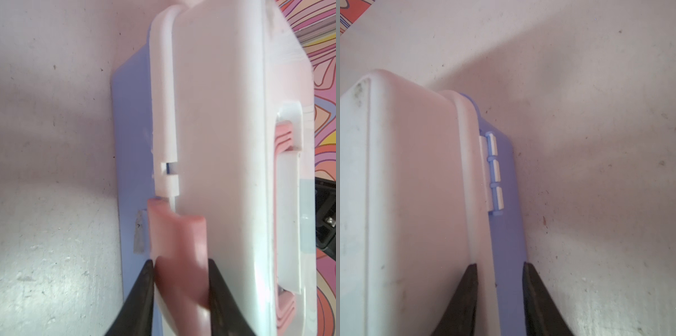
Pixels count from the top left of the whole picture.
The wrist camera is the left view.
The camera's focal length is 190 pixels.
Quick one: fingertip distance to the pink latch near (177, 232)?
3 centimetres
